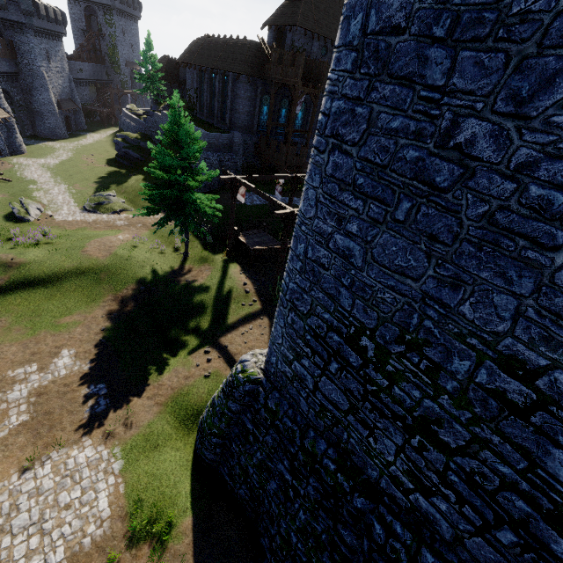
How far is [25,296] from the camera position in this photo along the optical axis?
56.7 feet

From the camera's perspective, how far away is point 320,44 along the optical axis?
124ft

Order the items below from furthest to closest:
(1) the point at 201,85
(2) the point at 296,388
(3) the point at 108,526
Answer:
(1) the point at 201,85
(3) the point at 108,526
(2) the point at 296,388

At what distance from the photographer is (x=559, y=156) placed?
2805mm

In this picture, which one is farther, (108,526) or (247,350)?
(247,350)

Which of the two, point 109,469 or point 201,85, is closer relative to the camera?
point 109,469

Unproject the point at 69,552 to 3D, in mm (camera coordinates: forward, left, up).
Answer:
(8406, 6318, -8104)

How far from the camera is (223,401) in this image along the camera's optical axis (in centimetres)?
937

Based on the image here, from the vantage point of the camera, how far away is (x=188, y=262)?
22.5m

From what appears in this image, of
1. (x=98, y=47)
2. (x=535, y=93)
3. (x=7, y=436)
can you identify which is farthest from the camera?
(x=98, y=47)

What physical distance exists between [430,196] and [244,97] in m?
35.4

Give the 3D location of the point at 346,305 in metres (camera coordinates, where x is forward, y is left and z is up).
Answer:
(5.43, -1.25, -0.47)

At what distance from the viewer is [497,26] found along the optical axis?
2.91 meters

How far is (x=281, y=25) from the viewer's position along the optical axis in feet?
117

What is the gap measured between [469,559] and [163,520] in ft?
29.5

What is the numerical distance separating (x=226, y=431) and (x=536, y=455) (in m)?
8.52

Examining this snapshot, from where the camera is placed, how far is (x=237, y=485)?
32.2 feet

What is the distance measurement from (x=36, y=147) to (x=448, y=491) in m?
57.9

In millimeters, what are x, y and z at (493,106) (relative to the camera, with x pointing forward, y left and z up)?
(3092, -2324, 1928)

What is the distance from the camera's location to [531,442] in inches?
142

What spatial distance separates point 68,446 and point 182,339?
6891 millimetres

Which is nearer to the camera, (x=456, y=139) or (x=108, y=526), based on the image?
(x=456, y=139)

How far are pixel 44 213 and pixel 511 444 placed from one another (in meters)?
34.7
